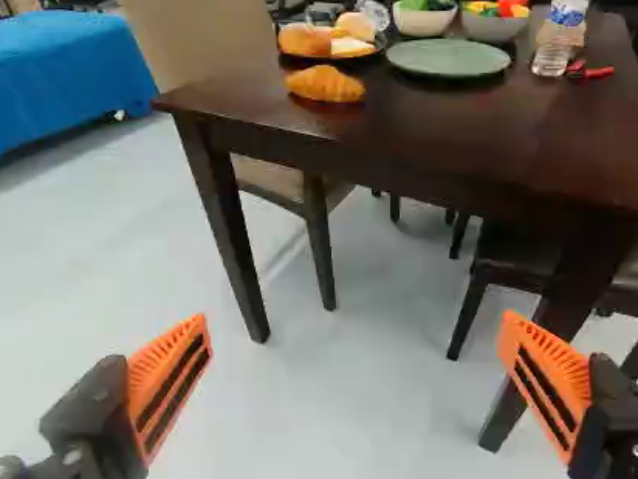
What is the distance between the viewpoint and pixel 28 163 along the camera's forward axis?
80.11 inches

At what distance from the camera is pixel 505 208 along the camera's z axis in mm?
439

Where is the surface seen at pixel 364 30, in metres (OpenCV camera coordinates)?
(0.106, -0.479, 0.852)

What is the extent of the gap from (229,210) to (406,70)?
0.445 m

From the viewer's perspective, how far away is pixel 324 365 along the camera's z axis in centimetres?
103.2

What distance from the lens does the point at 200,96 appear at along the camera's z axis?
664 millimetres

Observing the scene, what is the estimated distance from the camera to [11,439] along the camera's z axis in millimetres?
952

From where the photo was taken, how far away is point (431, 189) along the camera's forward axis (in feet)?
1.576

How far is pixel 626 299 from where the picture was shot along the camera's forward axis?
0.635 meters

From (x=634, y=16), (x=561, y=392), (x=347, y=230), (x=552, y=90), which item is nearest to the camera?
(x=561, y=392)

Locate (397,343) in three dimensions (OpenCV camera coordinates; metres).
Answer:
(0.230, 0.303, 1.063)

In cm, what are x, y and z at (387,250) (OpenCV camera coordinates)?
(25.9, 3.9, 136.4)

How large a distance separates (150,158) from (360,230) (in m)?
1.218

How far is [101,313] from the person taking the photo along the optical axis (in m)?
1.233

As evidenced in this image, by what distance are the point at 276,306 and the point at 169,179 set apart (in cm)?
99.2

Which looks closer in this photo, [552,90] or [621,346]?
[552,90]

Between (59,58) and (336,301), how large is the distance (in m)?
1.799

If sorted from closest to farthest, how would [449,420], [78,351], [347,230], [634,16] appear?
[449,420]
[78,351]
[347,230]
[634,16]

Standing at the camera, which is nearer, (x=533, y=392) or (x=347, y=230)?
(x=533, y=392)

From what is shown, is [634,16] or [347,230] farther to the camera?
[634,16]

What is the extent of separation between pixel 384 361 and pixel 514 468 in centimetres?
39.2

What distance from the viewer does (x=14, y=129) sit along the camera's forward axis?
1.815m

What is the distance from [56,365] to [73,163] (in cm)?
127.0
